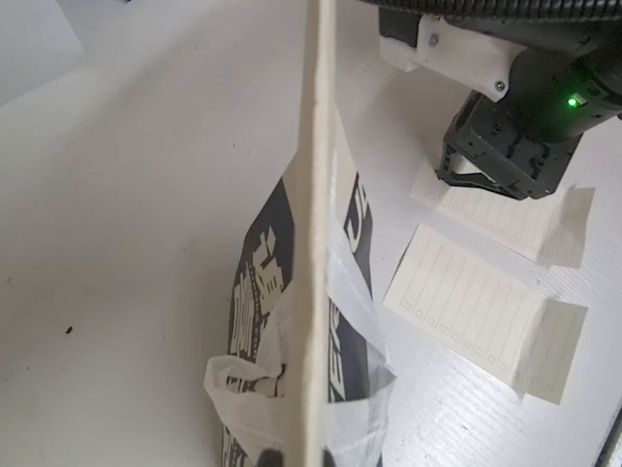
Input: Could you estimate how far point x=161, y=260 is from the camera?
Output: 32.6 centimetres
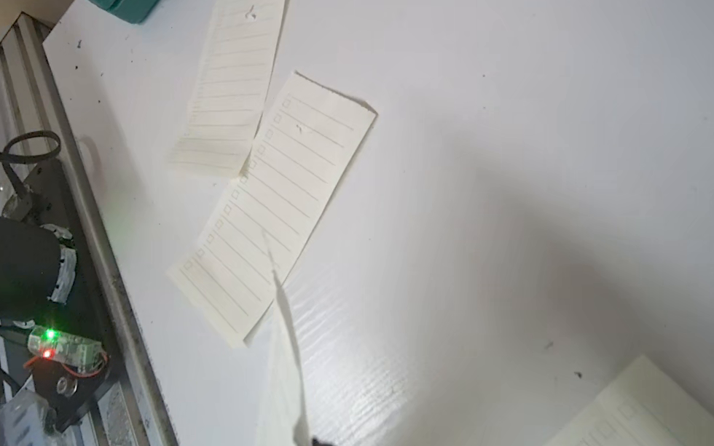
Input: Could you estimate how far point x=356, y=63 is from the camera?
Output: 27.4 centimetres
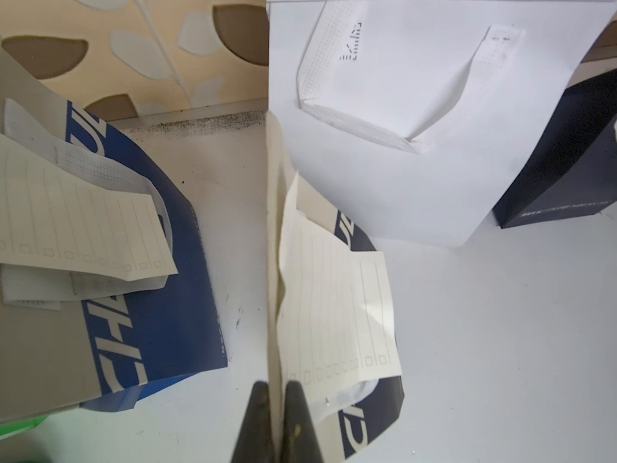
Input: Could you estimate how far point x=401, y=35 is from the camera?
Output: 22.2 centimetres
